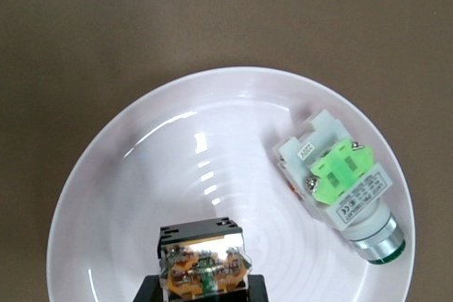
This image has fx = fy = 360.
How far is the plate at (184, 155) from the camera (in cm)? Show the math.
Physical size ≈ 17.4 cm
Opposite edges: (59, 200), (412, 207)
Size in the image = √((412 − 59)² + (207 − 200)²) = 353 px
Distance = focal length × physical size / size in the image = 360 × 17.4 / 353 = 17.7 cm
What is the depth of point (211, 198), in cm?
18.4
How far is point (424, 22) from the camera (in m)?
0.21
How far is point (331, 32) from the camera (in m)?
0.19
